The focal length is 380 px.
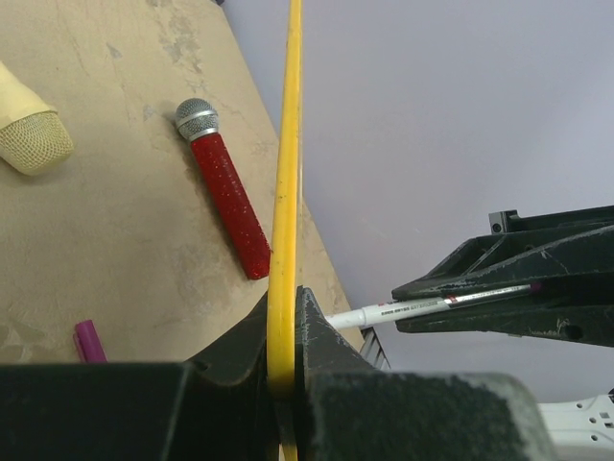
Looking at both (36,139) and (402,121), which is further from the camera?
(402,121)

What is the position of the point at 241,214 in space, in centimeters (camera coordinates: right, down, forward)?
(-8.7, -2.3, 45.2)

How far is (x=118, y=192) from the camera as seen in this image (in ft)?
1.130

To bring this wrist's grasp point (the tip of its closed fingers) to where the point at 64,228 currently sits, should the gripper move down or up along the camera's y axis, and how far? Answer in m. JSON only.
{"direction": "up", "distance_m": 0.029}

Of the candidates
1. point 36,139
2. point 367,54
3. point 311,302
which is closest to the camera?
point 311,302

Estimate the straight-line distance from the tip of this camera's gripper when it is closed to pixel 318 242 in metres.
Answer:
0.575

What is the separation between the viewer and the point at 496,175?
637 millimetres

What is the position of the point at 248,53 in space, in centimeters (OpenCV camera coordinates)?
(-12.7, -35.7, 73.6)

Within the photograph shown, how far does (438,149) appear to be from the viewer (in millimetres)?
660

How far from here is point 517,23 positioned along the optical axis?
583 mm

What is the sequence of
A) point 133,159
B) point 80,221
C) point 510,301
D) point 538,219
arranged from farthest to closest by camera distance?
1. point 133,159
2. point 80,221
3. point 538,219
4. point 510,301

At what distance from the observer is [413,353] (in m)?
0.768

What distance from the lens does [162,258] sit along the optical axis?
0.363 metres

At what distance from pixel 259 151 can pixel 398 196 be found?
10.60 inches

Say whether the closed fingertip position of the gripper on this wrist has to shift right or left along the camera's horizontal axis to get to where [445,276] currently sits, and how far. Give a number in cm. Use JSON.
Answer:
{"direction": "right", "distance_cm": 8.4}

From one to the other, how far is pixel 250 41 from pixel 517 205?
58.4 centimetres

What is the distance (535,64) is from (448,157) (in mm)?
190

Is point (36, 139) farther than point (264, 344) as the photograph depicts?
Yes

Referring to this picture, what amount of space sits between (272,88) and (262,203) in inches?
11.23

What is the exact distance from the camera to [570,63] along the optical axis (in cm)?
56.8

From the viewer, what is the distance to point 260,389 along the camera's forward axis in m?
0.073

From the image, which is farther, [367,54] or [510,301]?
[367,54]

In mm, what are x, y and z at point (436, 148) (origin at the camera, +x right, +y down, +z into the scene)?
(220, -151, 661)

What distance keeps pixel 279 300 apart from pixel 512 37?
2.251 feet

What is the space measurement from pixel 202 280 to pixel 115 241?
105 millimetres

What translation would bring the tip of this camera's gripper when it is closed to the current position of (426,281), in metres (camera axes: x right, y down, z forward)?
(0.070, 0.002, 0.055)

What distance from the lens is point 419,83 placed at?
25.59 inches
